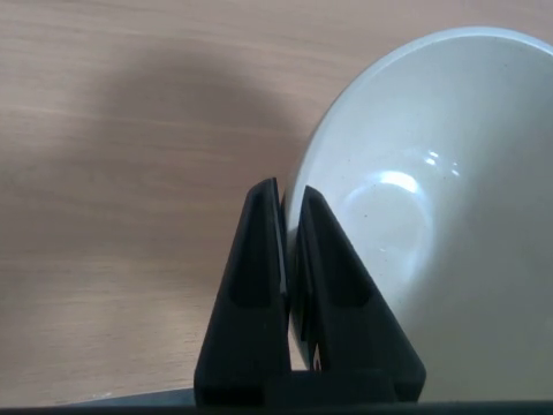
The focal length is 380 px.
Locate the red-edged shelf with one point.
I can't tell, because I don't see any red-edged shelf.
Give a pixel on the bowl, and its distance along the optical axis in cm.
<466, 208>, 17.8 cm
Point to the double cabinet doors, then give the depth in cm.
The camera can't see the double cabinet doors from here.
Please report the distance between the lens and pixel <179, 257>.
17.6 cm
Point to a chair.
No chair in view, so I can't say.
